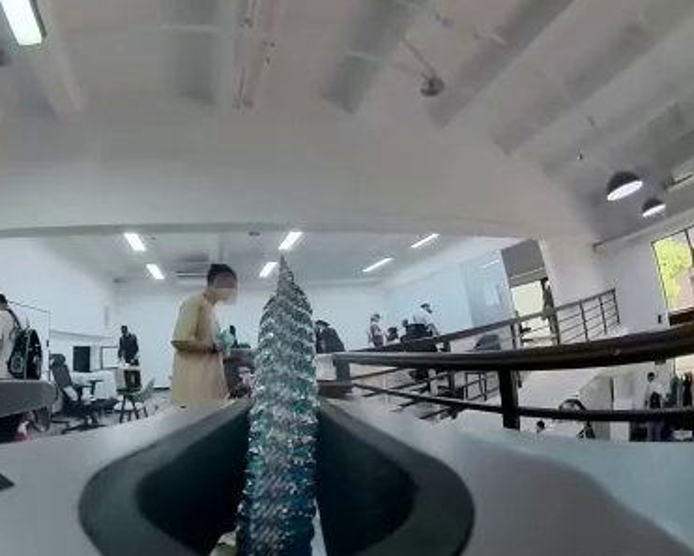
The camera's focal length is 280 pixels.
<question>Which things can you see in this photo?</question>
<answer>There is a shiny ridged pointed object in front, with several people, chairs, a railing, ceiling lights and a window in the room.</answer>
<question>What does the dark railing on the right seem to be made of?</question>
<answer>It seems to be made of metal painted a dark colour.</answer>
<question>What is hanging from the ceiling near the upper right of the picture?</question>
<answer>Dark, dome-shaped pendant lamps.</answer>
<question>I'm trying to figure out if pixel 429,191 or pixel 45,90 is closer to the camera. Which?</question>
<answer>Pixel 45,90</answer>
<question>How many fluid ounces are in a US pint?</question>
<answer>There are 16 US fluid ounces in a US pint.</answer>
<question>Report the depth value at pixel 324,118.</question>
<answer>3.06m</answer>
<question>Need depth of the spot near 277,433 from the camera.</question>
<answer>0.08m</answer>
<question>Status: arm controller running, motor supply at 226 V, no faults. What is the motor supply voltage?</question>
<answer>226 V.</answer>
